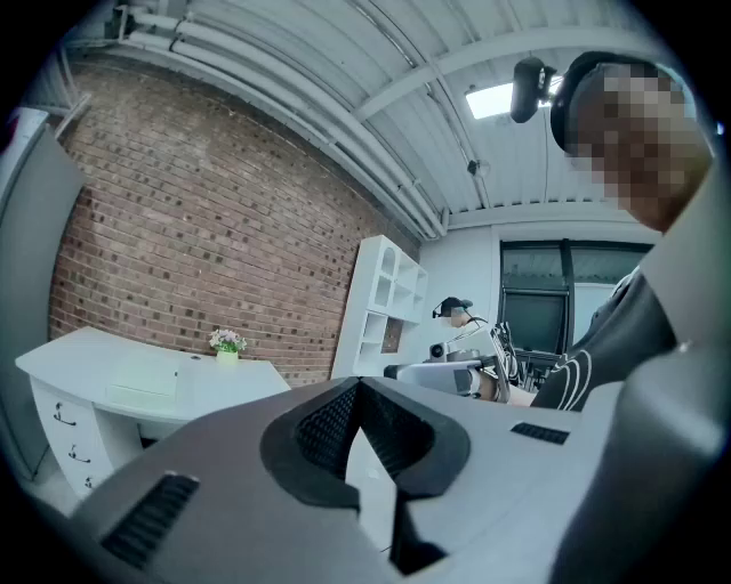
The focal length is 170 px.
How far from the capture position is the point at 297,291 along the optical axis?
124.4cm

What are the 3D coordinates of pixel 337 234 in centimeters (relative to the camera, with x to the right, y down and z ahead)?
(-22.8, -50.8, 148.4)

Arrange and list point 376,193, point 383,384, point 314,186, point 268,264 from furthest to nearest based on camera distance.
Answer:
point 376,193 → point 314,186 → point 268,264 → point 383,384

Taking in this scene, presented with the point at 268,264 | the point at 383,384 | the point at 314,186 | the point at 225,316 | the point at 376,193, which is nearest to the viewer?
the point at 383,384

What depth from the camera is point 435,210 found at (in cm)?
218.1

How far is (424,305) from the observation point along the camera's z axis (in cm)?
215.2

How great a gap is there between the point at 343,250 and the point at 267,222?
0.685 metres

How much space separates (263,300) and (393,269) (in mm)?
1091

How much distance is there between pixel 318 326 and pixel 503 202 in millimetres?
2653

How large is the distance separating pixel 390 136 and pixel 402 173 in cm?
45.0

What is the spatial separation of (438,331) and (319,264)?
1536 millimetres

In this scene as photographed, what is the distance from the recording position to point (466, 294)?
1912 millimetres

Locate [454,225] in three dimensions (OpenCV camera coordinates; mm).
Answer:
(1289, -939, 2196)

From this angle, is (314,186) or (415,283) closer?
(314,186)

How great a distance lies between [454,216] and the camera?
2226 mm

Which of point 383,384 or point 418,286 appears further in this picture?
point 418,286

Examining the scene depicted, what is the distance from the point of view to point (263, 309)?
3.491ft

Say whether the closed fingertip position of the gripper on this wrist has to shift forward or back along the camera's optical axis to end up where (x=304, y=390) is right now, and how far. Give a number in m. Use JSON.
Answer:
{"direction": "back", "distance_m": 0.023}

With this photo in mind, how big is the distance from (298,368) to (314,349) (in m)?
0.202

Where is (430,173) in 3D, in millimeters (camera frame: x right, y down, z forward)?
(783, -1378, 1718)

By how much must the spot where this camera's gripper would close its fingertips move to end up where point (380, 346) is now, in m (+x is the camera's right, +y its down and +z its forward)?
(0.148, 0.433, 1.361)

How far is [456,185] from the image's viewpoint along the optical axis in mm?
1768

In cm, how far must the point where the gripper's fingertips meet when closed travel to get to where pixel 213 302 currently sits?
115.7

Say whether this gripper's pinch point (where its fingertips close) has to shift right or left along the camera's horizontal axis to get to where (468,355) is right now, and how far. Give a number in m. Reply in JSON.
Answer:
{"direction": "right", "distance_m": 0.115}

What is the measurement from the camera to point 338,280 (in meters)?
1.516

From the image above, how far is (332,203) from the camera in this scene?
4.694ft

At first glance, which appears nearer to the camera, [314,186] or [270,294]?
[270,294]
